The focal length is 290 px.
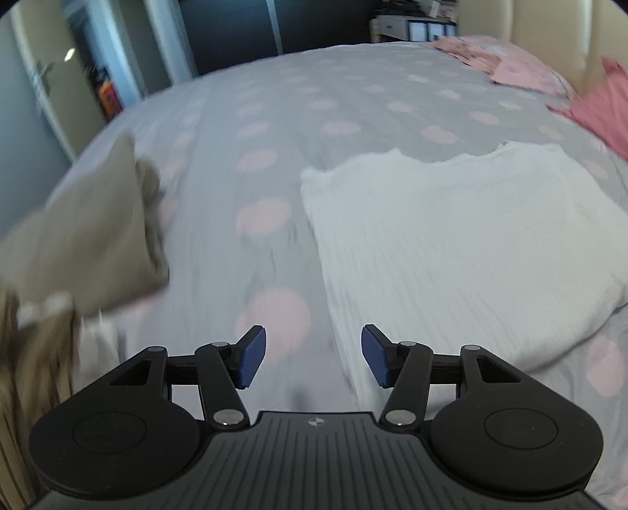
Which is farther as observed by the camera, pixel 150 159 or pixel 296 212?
pixel 150 159

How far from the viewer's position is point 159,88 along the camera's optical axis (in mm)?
2605

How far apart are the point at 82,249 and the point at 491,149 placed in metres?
0.620

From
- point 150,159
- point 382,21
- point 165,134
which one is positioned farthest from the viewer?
point 382,21

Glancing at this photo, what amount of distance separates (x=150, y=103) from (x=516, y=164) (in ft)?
4.000

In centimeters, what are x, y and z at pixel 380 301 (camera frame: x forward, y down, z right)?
(25.2, 3.5, 5.5)

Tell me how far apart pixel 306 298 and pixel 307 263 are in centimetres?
4.1

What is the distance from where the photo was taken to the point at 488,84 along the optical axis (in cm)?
63.7

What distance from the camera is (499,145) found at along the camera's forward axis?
1.362ft

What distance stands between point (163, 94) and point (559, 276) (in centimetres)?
137.6

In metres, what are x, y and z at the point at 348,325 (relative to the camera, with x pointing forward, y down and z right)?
(0.241, 0.053, 0.026)

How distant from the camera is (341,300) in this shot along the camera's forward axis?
10.15 inches

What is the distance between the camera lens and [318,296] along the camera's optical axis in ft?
0.860

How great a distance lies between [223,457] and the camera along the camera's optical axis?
46 millimetres

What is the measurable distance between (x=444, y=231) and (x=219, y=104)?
2.242 feet

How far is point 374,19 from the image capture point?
4.646 ft

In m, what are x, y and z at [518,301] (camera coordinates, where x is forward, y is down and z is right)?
(0.232, 0.038, 0.192)

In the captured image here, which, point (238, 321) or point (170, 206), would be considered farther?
point (170, 206)

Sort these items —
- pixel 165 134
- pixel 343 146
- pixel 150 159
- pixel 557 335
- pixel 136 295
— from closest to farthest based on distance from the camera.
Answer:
1. pixel 557 335
2. pixel 136 295
3. pixel 343 146
4. pixel 150 159
5. pixel 165 134

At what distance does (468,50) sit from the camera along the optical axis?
777mm

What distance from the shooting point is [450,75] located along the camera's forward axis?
679 millimetres

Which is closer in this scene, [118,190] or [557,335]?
[557,335]

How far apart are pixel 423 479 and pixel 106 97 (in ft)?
11.737
